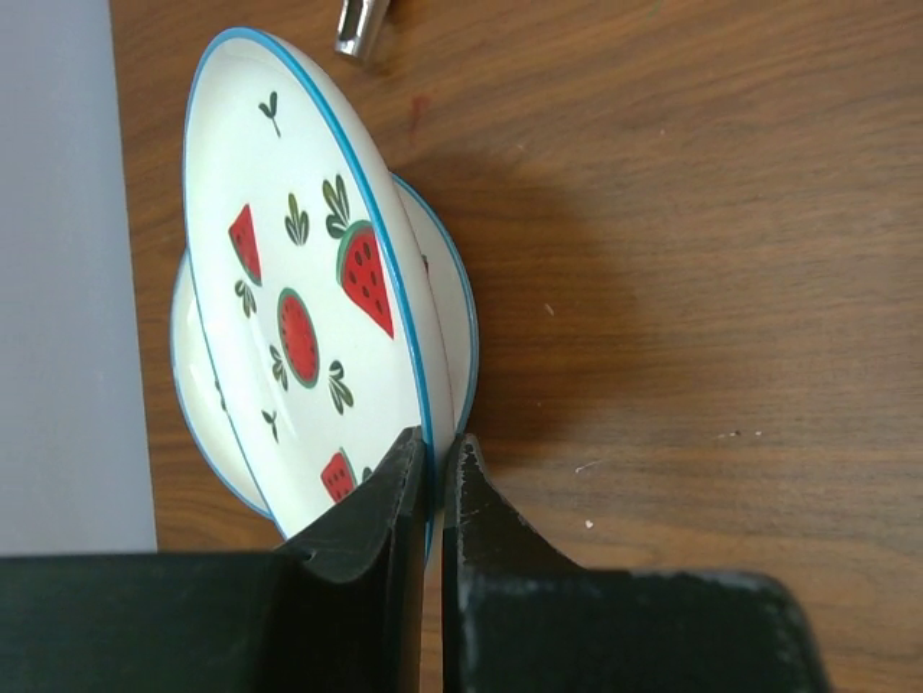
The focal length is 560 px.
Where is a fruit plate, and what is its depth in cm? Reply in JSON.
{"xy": [319, 316], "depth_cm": 20.4}
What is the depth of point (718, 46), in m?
0.232
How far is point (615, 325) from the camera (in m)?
0.256
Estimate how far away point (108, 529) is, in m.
0.391
